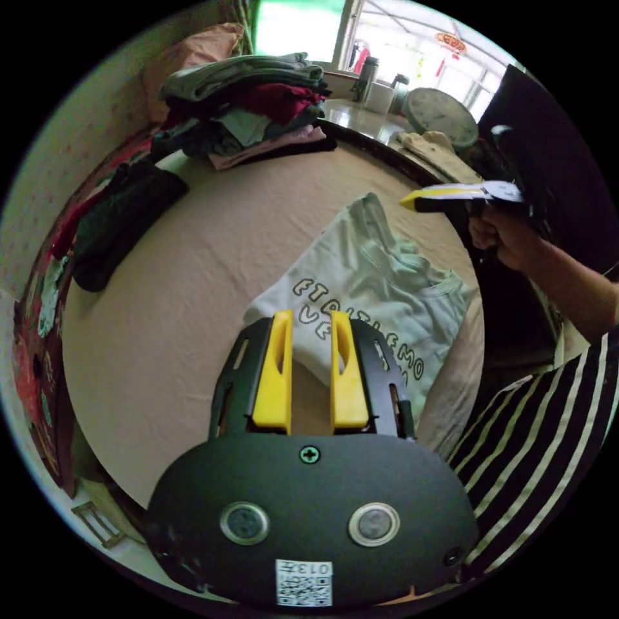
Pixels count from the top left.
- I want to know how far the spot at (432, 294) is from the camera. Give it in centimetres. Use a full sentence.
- The distance between the lens and the spot at (432, 294) is 25.4 centimetres.
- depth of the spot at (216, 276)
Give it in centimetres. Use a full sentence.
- Looking through the camera, the spot at (216, 276) is about 23.7 centimetres away.
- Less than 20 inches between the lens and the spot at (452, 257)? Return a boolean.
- true
